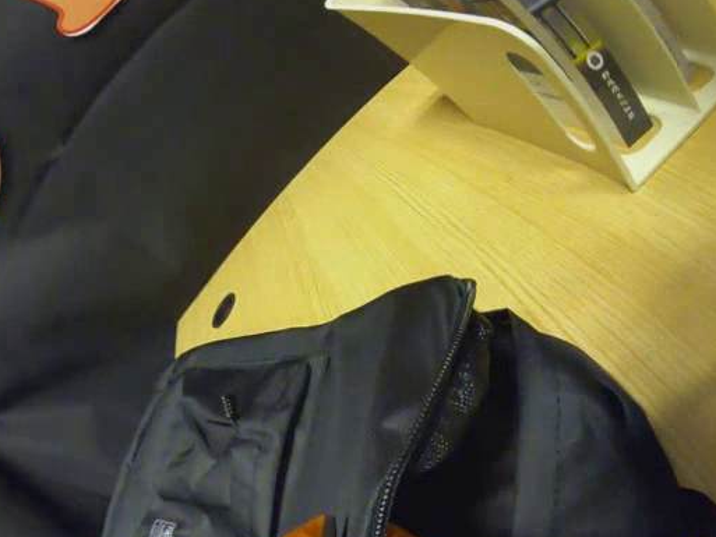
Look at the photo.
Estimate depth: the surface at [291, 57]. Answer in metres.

Approximately 0.586 metres.

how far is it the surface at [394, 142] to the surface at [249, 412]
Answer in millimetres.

Approximately 388 millimetres.

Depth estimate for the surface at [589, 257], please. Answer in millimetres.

Approximately 256 millimetres.

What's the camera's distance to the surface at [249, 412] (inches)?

Approximately 13.0 inches.

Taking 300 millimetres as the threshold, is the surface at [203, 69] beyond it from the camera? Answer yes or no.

Yes.

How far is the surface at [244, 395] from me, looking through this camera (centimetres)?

Approximately 34.9 centimetres.

